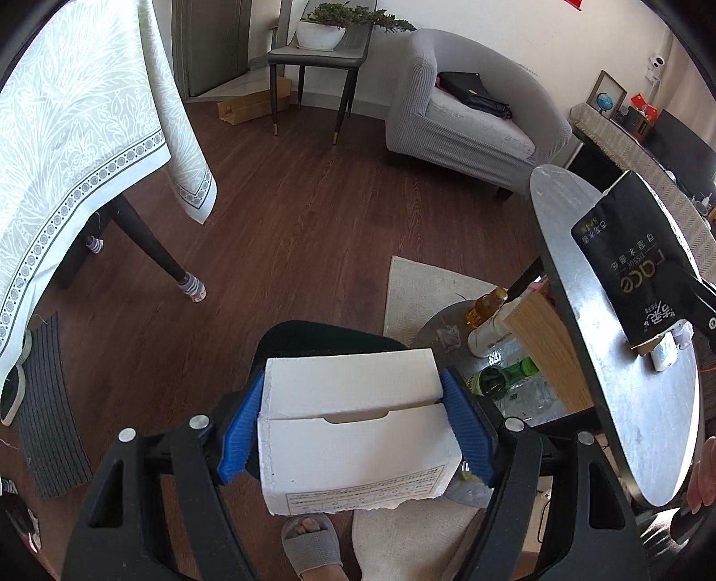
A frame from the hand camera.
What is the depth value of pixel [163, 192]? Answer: 0.834 m
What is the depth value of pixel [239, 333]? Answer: 0.627 m
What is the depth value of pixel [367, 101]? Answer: 1.312 m
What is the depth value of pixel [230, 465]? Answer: 0.065 m
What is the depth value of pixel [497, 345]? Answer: 0.485 m
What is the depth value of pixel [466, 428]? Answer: 0.082 m
